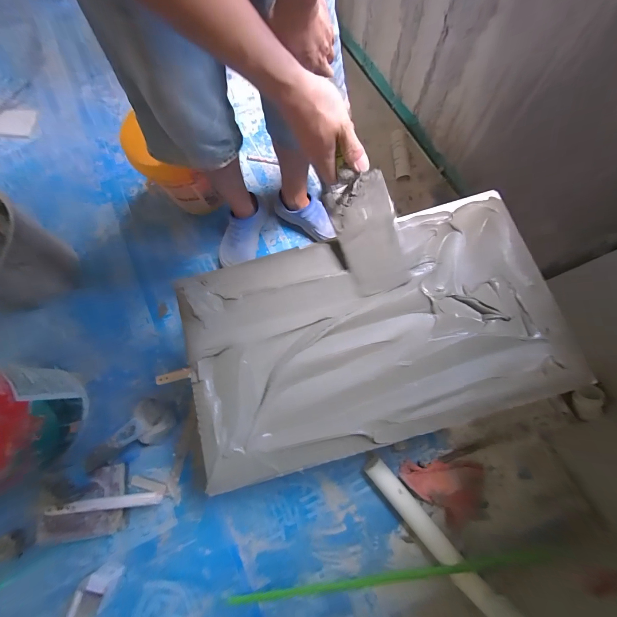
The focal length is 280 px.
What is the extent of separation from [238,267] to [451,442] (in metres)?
0.707

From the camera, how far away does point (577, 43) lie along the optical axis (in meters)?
0.467

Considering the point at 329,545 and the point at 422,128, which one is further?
the point at 422,128

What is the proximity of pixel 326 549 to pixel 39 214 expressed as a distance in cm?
137.8

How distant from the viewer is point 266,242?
890mm

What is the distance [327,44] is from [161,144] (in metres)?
0.360

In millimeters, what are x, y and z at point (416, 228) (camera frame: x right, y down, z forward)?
(186, -137, 480)

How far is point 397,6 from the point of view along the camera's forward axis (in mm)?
750

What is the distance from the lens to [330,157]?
1.164ft

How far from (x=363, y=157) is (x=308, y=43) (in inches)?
8.16

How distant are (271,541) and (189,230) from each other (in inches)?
36.13

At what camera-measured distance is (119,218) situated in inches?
37.35

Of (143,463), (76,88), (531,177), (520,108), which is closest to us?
(520,108)

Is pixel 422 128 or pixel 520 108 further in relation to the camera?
pixel 422 128

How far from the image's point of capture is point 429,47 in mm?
720

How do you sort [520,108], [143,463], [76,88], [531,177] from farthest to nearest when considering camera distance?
1. [76,88]
2. [143,463]
3. [531,177]
4. [520,108]

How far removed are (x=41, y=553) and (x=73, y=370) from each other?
46.7 cm

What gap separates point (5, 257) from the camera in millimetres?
700

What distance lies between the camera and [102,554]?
71.3cm

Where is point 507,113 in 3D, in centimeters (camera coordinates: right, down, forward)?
(44.3, -43.4, 61.9)

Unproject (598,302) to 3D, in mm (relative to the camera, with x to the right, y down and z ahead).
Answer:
(681, -13, 655)

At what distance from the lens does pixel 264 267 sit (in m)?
0.497

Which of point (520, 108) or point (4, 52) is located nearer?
point (520, 108)
